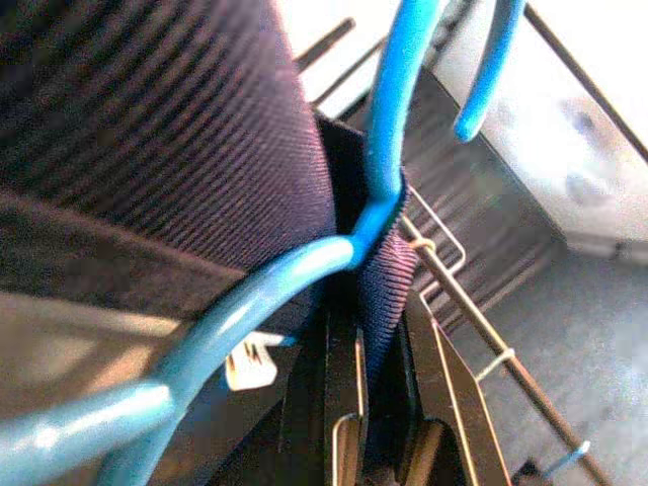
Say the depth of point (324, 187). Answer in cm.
~7.0 cm
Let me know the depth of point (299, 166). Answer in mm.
~67 mm
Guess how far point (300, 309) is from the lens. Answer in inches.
~3.3 in
